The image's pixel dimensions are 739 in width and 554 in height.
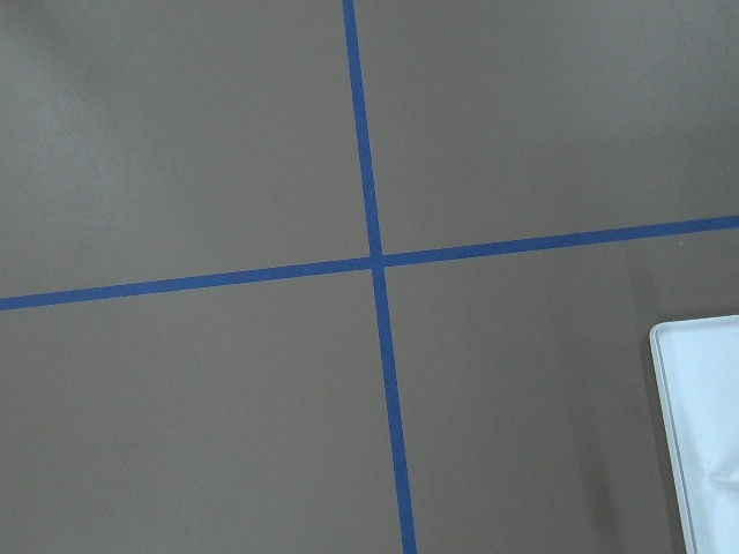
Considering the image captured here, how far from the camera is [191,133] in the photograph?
1.520ft

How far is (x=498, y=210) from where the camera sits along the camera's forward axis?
441 mm

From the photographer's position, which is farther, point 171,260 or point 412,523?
point 171,260

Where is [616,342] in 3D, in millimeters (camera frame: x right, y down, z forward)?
(192, 49, 421)

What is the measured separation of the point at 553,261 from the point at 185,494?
342 millimetres

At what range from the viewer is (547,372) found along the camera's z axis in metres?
0.419

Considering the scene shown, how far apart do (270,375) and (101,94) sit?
0.291 m

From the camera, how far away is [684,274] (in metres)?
0.427

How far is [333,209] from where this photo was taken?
17.61 inches

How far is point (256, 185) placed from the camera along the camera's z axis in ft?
1.487

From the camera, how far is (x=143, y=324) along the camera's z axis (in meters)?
0.437

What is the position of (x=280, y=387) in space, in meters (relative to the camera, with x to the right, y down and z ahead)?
(-0.071, 0.085, 0.425)

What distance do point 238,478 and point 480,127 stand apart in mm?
345

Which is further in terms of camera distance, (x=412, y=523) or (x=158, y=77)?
(x=158, y=77)

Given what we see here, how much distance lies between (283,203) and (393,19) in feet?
0.630

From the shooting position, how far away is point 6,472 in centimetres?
42.1

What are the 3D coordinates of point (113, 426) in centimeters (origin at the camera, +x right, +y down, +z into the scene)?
(-20.3, 11.6, 42.5)

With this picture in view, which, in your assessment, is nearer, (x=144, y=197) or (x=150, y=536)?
(x=150, y=536)

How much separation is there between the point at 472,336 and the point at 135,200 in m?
0.303

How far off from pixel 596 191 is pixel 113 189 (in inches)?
15.93

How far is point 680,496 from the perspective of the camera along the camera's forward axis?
0.395 m
